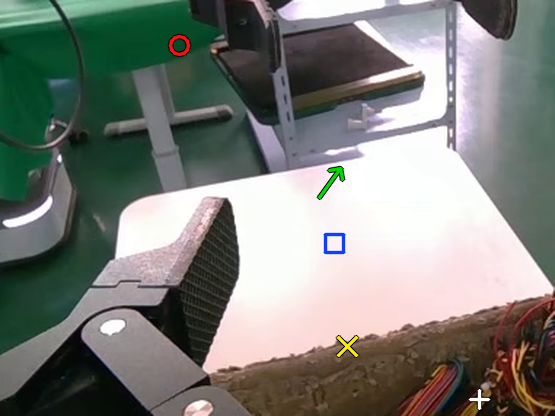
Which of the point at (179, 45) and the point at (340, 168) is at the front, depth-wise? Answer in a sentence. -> The point at (340, 168) is closer to the camera.
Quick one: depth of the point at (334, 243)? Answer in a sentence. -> It's about 967 millimetres away.
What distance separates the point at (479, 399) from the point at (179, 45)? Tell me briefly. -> Close to 1178 millimetres.
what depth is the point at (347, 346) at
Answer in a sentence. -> The camera is 439 millimetres from the point at (347, 346).
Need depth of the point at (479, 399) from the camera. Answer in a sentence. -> That's 416 millimetres.
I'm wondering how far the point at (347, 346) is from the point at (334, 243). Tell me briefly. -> Best guess: 531 millimetres.
